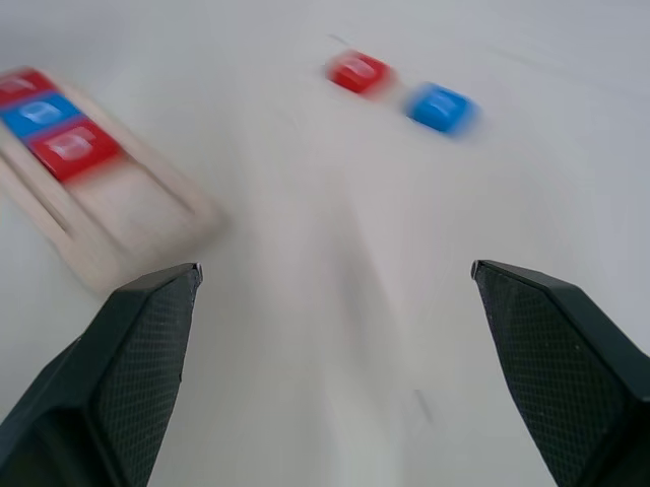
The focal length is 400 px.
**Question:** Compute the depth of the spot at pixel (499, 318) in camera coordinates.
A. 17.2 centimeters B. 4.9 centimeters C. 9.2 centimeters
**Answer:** C

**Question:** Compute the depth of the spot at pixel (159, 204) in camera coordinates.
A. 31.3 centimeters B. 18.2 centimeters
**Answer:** B

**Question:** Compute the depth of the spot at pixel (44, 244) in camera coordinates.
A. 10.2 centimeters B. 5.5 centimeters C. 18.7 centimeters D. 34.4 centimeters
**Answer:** C

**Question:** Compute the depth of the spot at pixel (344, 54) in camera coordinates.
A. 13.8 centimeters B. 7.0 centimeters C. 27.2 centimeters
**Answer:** C

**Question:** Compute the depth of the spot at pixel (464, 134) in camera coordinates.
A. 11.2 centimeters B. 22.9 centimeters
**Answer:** B

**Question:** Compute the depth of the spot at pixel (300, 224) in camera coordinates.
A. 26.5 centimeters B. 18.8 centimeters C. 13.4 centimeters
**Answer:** B

